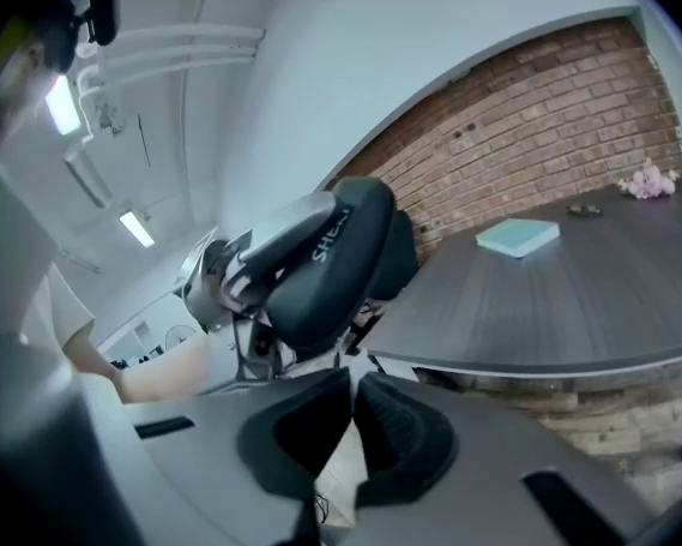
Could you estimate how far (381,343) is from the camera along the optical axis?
16.09 inches

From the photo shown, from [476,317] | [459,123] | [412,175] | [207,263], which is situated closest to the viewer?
[207,263]

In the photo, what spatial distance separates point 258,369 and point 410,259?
3.087ft

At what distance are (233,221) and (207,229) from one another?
5.385ft

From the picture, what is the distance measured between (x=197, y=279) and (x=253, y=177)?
2.020 metres

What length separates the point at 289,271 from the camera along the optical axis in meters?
0.115

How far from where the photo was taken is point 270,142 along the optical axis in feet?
4.126

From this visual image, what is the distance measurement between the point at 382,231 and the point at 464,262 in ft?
1.824

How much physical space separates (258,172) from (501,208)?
1.938 meters

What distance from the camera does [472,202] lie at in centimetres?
70.6

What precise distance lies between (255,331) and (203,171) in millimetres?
3481

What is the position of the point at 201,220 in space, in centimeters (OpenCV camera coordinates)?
(-318.5, -120.7, 355.3)

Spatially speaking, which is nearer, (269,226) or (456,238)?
(269,226)

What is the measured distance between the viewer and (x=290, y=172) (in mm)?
1277

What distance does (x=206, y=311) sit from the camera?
11.7 cm

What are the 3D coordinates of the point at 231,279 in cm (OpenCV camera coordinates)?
(-8.0, 0.4, 12.3)

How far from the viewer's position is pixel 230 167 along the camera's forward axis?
1945 mm

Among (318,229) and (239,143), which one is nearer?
(318,229)

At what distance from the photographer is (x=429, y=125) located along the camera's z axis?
2.171ft

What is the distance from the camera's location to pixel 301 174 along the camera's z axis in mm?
1215

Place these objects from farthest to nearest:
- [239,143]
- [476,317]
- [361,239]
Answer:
[239,143] > [476,317] > [361,239]

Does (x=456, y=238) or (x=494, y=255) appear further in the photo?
(x=456, y=238)

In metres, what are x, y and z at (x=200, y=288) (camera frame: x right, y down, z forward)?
(-0.100, 0.010, 0.112)
